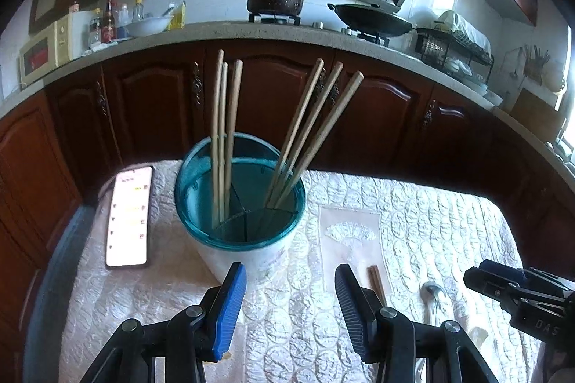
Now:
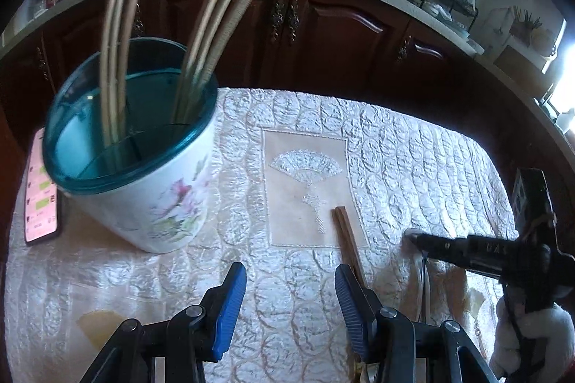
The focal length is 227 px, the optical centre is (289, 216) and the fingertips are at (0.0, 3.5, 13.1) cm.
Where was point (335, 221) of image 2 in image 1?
[370, 276]
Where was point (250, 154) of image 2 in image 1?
[310, 224]
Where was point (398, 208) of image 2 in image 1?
[417, 265]
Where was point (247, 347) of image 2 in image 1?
[306, 359]
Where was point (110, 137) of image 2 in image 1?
[218, 208]
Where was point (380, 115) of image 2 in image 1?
[406, 191]
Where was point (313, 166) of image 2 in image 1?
[355, 234]
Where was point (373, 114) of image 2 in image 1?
[401, 191]
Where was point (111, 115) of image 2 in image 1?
[220, 190]
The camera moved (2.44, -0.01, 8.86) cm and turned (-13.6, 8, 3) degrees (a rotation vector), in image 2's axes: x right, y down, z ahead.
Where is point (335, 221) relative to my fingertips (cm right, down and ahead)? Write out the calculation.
Match in image 1: (370, 276)
Lens distortion: small
Without the rotation = (370, 276) rotated by (13.6, -8, -3) degrees = (335, 216)
Disparity in y = 216 - 221 = -5 px, too small to triangulate
Depth by eye ~ 22.1 cm
Right of the camera = (x - centre x) * depth / focal length = (335 - 289) * 22.1 / 227 = 4.5 cm
Down from the camera = (y - centre y) * depth / focal length = (221 - 216) * 22.1 / 227 = 0.5 cm
From the fingertips = (right, down, depth) - fingertips = (4.5, 0.5, 22.1) - (0.0, 3.5, 13.1) = (4.5, -3.0, 9.0) cm
Between the fingers? no
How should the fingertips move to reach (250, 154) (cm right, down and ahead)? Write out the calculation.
Match in image 1: (310, 224)
Lens distortion: too large to triangulate
Depth by eye ~ 23.5 cm
Right of the camera ~ -4.2 cm
Down from the camera ~ -6.7 cm
From the fingertips = (right, down, depth) - fingertips = (-4.2, -6.7, 23.5) - (0.0, 3.5, 13.1) = (-4.2, -10.2, 10.4) cm
Between the fingers? no
